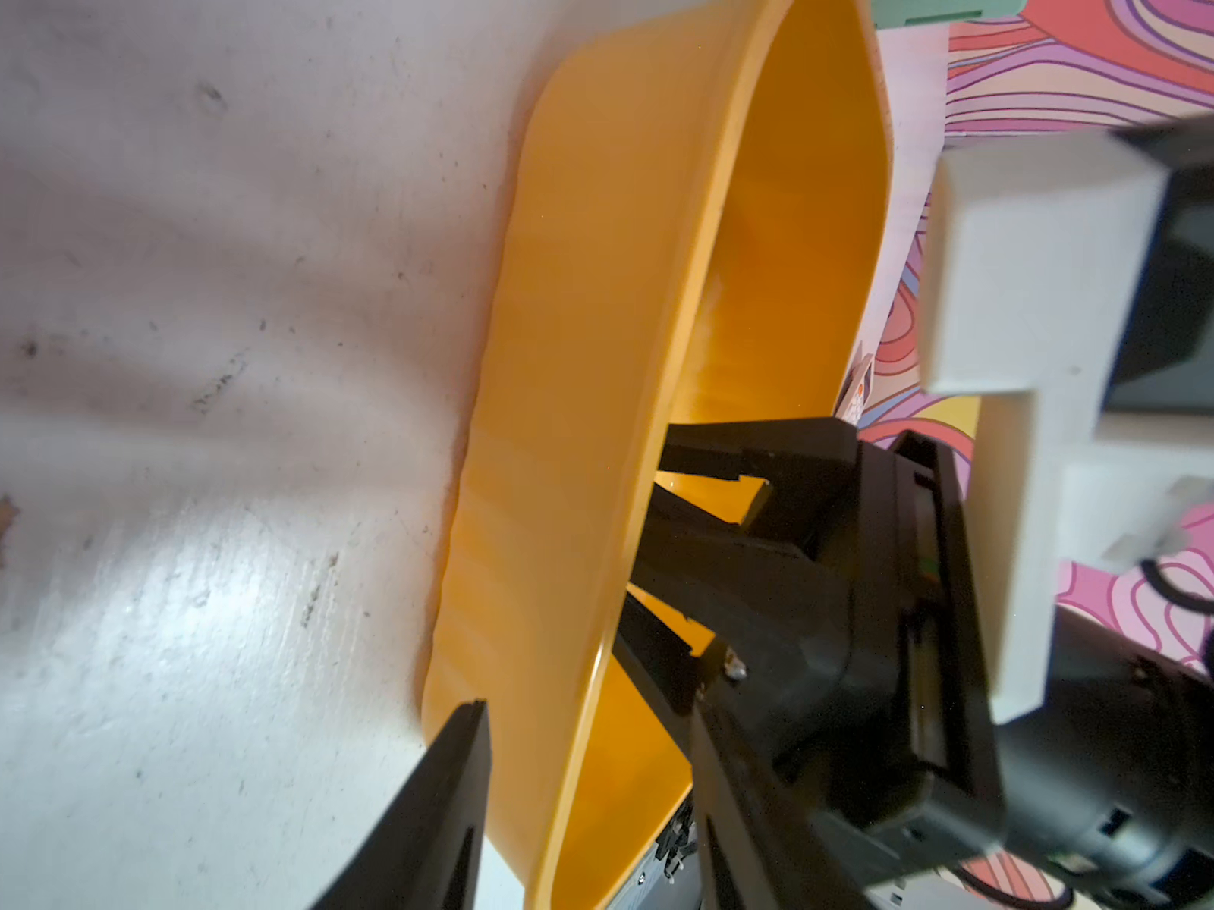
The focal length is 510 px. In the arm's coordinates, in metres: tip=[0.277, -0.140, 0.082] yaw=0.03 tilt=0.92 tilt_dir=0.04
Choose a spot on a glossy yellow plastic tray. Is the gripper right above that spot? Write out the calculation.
Glossy yellow plastic tray: pixel (694, 232)
Spot straight below the gripper: (373, 575)
Error right in the picture ≈ 0.037 m
Error up in the picture ≈ 0.079 m
Picture right, in the arm's axes = (cos(yaw), sin(yaw)) = (cos(0.03), sin(0.03)) = (1.000, 0.030)
Picture up, in the arm's axes = (-sin(yaw), cos(yaw)) = (-0.030, 1.000)
Move = error right * picture right + error up * picture up = 0.037 * (1.000, 0.030) + 0.079 * (-0.030, 1.000) = (0.035, 0.080) m
Goal = tip + move = (0.277, -0.140) + (0.035, 0.080) = (0.312, -0.060) m
Length of the move = sqrt(0.035^2 + 0.080^2) = 0.087 m
Lined up (within 0.02 m)? 0.087 >= 0.02, so no
